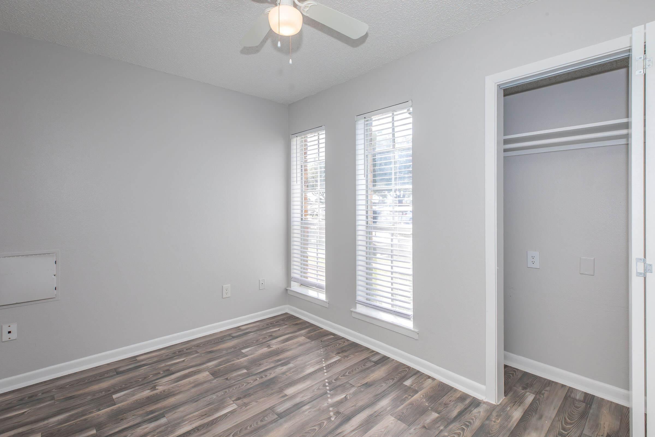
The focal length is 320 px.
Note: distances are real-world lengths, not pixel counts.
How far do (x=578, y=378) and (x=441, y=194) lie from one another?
5.58 ft

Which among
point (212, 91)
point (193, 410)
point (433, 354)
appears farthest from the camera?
point (212, 91)

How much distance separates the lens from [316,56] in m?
2.76

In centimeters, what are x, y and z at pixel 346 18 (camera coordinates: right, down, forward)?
(10, -100, 162)

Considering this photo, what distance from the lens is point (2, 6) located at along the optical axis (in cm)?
205

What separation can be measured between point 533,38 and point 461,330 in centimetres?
202

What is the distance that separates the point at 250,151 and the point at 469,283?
8.70 ft

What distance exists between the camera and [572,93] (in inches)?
96.2

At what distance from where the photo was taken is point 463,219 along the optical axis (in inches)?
94.0

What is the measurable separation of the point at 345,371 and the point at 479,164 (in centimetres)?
193

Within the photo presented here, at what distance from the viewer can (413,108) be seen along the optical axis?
2693 mm

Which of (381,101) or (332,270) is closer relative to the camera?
(381,101)

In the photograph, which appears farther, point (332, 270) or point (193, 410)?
point (332, 270)

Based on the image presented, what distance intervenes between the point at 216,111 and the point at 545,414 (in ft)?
12.4

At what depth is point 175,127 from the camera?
10.4ft

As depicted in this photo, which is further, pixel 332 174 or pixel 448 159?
pixel 332 174

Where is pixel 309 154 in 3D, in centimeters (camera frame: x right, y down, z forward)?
(-22, -75, 381)

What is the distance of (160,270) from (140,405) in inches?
48.1

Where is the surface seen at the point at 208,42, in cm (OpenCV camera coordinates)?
(-92, -137, 251)

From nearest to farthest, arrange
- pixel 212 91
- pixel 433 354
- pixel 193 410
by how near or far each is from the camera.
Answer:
pixel 193 410, pixel 433 354, pixel 212 91

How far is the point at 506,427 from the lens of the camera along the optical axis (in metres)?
1.99

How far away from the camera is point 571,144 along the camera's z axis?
241cm

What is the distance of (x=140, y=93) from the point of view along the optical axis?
295cm
